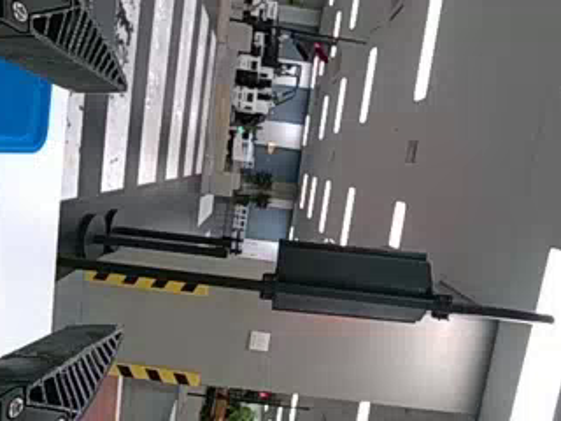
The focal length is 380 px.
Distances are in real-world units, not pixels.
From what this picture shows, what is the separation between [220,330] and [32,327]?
1.99 metres

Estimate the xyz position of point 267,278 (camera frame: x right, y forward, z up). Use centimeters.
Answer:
(-6.0, 168.0, -29.9)

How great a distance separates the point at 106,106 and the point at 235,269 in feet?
4.60

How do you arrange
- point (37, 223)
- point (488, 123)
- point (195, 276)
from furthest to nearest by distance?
1. point (488, 123)
2. point (195, 276)
3. point (37, 223)

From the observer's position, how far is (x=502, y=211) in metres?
2.64

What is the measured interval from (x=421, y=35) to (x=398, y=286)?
3.90 m

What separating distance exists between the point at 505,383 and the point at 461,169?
1.67 meters

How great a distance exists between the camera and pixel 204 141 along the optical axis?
20.445 ft

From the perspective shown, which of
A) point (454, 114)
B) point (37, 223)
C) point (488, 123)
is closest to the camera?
point (37, 223)

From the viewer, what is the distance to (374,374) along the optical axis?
2.47 metres

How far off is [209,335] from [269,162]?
417.02 inches

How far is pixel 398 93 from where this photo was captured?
5066mm

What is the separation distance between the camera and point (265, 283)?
164.0cm

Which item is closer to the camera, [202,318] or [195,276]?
[195,276]

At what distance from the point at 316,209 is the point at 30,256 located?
29.574ft

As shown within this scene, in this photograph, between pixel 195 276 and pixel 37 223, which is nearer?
pixel 37 223

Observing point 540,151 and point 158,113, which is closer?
point 540,151

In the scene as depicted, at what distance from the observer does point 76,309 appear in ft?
7.44

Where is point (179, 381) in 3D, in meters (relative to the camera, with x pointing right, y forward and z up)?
(-0.652, 2.418, -1.105)

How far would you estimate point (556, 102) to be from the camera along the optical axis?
226.8 centimetres

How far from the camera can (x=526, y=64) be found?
258.7 centimetres

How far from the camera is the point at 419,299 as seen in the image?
5.599 ft

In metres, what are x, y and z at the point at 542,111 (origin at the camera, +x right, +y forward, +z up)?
(1.610, 2.377, 0.611)
